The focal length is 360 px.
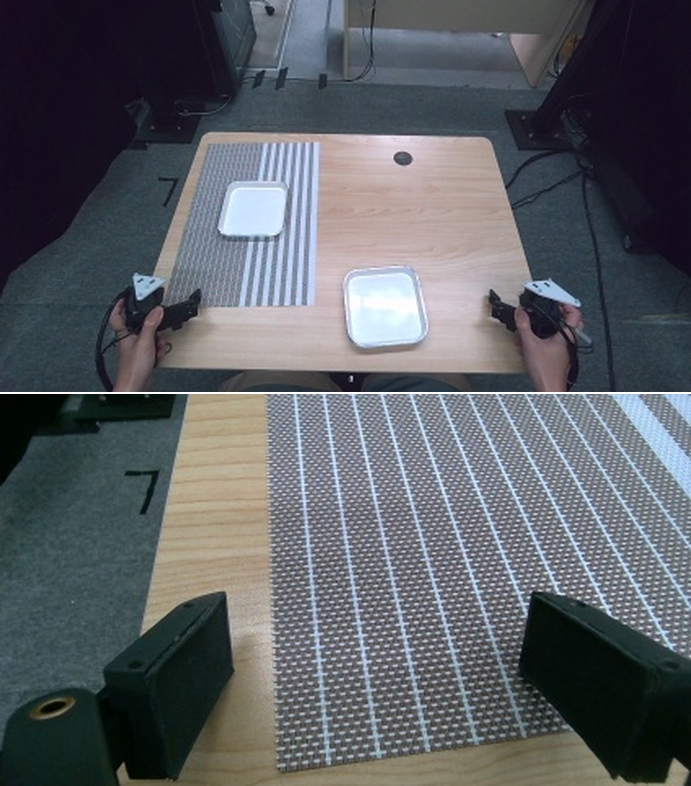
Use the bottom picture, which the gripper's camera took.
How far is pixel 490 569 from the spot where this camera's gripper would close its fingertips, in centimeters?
4.0

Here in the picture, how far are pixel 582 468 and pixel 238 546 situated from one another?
0.132 m

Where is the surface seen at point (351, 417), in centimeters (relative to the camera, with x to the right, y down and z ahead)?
(0.2, -7.2, 14.8)

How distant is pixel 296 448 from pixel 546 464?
9.8 cm

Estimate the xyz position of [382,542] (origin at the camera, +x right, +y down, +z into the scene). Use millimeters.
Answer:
(12, -16, 119)

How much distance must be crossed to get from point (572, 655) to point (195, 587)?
10.4 cm

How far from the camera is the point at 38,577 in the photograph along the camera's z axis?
838 millimetres

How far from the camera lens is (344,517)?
124 mm

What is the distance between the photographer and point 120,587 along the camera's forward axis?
826mm

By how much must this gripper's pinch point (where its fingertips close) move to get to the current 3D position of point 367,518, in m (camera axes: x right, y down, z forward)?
(-0.002, -0.032, 0.011)

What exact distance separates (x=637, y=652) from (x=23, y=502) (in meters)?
1.297

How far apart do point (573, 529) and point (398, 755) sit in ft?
0.316

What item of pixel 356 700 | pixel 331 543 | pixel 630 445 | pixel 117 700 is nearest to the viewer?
pixel 117 700

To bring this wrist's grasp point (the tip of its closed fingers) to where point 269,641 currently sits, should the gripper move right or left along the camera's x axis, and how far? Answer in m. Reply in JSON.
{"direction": "left", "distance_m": 0.032}

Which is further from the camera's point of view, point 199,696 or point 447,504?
point 447,504

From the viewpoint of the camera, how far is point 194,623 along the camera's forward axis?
76 millimetres

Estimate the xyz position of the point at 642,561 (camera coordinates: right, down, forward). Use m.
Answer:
(0.098, -0.010, 0.116)

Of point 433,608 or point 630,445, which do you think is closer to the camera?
point 433,608

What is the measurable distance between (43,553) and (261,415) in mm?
1015

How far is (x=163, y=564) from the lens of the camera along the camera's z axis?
0.116m

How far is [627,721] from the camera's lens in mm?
61

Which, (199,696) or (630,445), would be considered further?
(630,445)

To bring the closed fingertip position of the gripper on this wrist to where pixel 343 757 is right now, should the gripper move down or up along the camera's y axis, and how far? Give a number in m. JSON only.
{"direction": "down", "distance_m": 0.035}

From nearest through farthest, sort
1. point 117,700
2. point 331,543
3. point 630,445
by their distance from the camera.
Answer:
1. point 117,700
2. point 331,543
3. point 630,445

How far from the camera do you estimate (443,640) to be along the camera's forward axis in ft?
0.340

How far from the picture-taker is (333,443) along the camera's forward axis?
0.463 ft

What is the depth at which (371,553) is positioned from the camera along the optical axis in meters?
0.117
